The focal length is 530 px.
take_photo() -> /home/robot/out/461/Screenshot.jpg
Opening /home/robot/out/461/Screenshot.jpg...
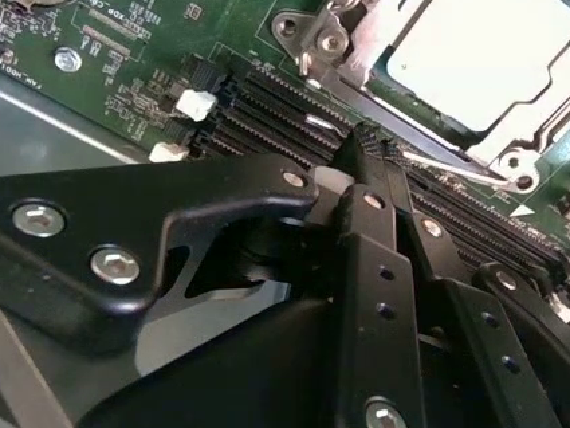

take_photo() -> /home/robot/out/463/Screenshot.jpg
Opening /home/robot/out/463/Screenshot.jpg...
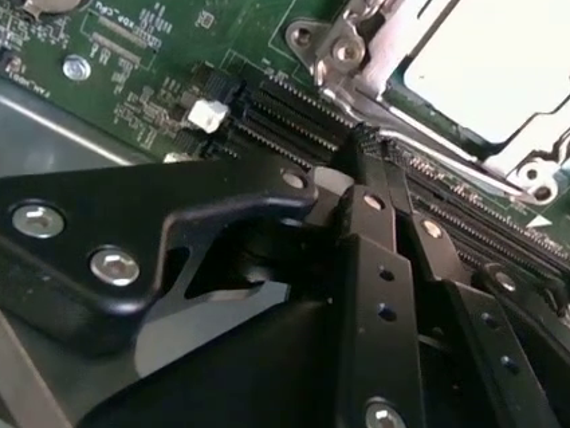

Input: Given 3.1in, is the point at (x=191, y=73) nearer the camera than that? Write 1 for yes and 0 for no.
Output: 0
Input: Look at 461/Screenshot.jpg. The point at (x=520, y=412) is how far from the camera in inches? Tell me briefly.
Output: 2.8in from the camera.
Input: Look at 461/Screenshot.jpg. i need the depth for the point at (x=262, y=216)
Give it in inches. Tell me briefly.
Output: Roughly 4.1in.
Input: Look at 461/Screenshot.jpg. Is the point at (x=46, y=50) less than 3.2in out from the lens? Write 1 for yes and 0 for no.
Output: 0
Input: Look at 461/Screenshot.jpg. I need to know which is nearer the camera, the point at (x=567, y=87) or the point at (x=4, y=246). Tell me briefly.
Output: The point at (x=4, y=246) is closest.
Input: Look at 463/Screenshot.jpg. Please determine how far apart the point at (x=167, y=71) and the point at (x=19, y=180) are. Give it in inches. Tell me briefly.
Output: It comes to 3.6in.
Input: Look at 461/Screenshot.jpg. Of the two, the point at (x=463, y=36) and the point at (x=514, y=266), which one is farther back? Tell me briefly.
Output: The point at (x=514, y=266), I'd say.
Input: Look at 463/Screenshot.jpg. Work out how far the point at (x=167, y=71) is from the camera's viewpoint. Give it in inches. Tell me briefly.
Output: Its depth is about 6.4in.
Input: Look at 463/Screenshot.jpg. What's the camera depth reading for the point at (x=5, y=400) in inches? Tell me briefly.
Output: Maybe 2.9in.
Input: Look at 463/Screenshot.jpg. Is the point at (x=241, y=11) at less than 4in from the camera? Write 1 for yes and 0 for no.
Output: 0
